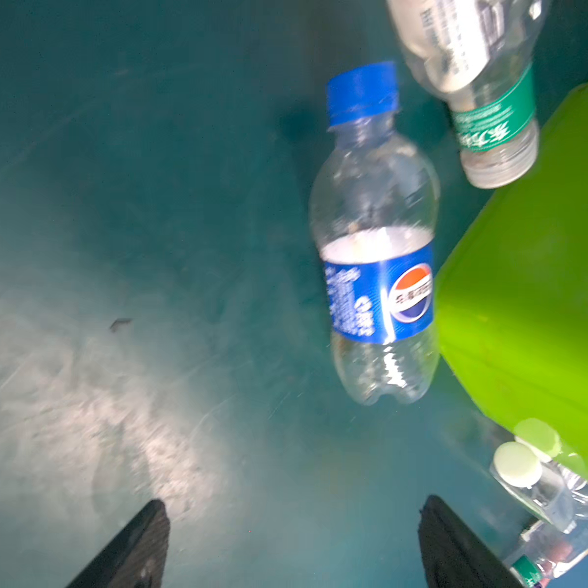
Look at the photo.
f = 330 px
If you put the blue-capped bottle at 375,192 next to the blue cap at 362,90 on a table, which would be longer?
Answer:
blue-capped bottle
The blue cap at 362,90 is the goal: which vertical direction on screen gets the blue-capped bottle there?
Answer:
up
